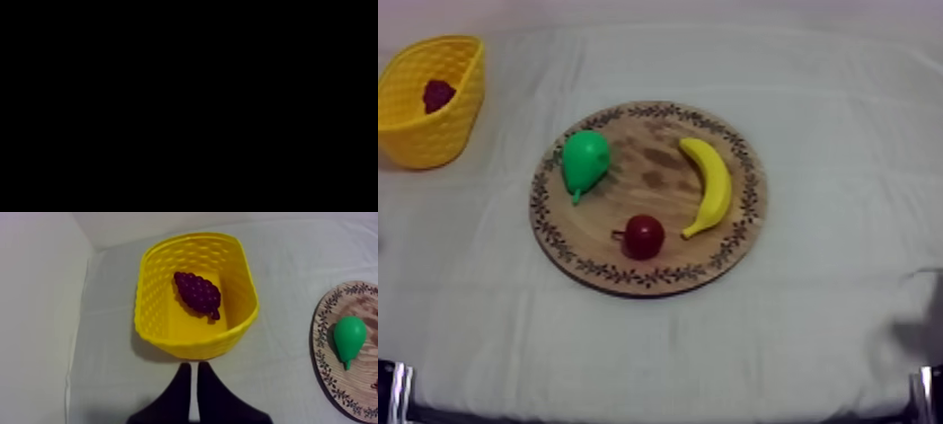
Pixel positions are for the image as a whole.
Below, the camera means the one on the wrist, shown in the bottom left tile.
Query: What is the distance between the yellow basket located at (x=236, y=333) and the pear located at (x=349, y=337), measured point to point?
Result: 22.0 cm
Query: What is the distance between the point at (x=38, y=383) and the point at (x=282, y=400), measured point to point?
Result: 46.4 cm
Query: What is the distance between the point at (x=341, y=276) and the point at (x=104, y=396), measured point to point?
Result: 60.8 cm
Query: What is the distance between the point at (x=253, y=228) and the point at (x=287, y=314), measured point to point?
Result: 28.3 cm
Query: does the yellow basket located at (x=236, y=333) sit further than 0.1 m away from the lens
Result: Yep
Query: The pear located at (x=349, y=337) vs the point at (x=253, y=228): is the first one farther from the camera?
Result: Nope
